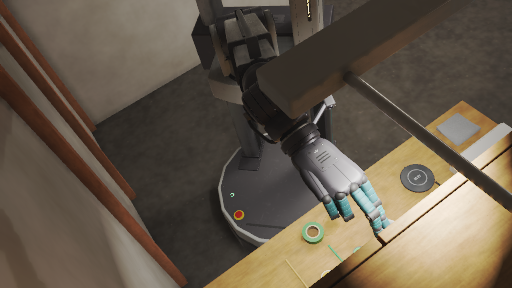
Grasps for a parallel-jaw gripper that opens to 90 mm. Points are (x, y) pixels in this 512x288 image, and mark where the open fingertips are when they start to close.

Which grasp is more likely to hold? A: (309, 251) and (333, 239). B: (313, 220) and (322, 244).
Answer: B

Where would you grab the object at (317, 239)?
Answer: [[298, 235], [328, 232]]

